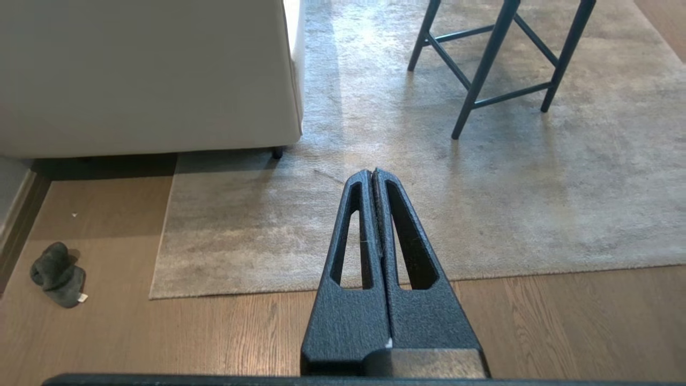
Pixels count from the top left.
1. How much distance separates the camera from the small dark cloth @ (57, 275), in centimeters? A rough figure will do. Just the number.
93
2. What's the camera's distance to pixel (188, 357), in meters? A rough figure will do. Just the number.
0.87
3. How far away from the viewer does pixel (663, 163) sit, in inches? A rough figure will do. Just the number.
46
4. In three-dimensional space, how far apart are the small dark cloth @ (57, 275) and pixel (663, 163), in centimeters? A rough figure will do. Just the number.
191
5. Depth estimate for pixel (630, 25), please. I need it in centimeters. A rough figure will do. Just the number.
151
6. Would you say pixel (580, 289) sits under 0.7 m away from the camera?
no
